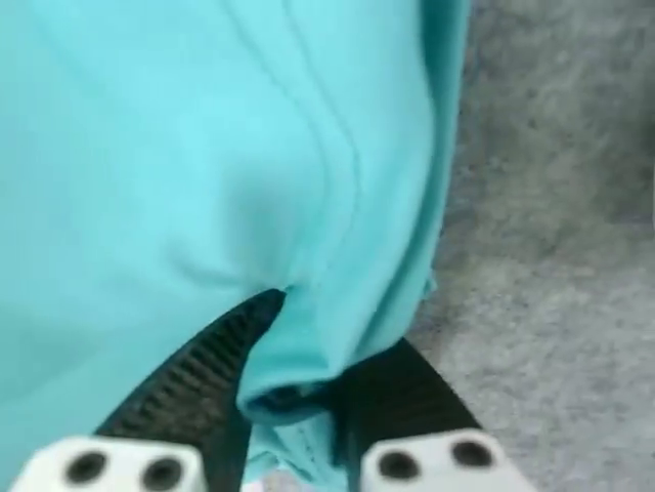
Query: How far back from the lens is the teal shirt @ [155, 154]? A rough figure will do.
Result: 10 centimeters
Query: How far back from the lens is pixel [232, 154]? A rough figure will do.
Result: 9 centimeters
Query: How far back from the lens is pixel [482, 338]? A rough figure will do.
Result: 12 centimeters
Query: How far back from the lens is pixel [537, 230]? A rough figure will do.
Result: 11 centimeters
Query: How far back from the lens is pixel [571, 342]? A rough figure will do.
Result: 12 centimeters
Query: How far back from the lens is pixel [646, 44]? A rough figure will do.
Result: 8 centimeters
